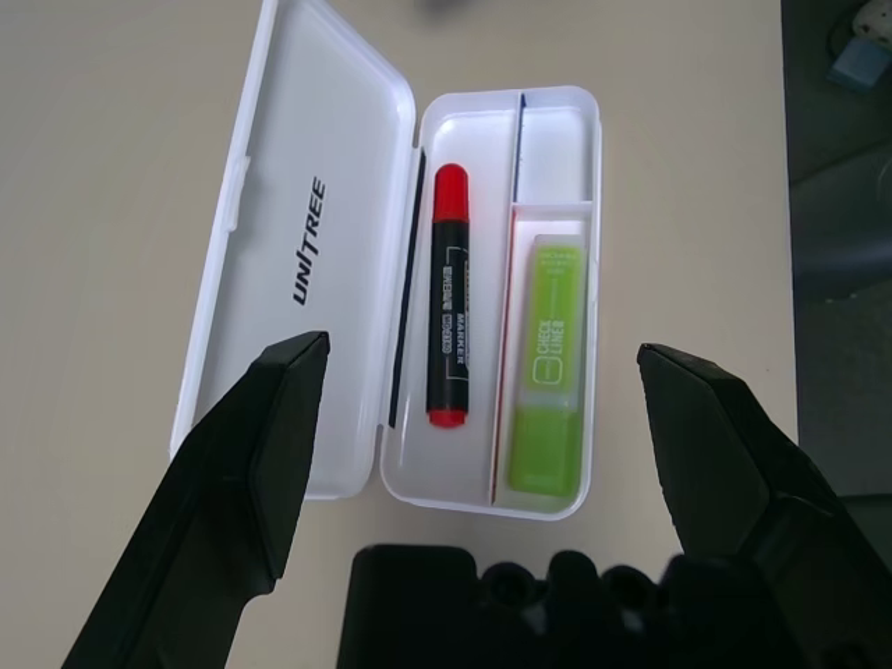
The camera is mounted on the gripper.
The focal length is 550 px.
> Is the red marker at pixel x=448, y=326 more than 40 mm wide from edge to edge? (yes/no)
no
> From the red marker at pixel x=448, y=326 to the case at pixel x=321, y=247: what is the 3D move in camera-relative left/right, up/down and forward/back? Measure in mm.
52 mm to the left, 32 mm up, 13 mm back
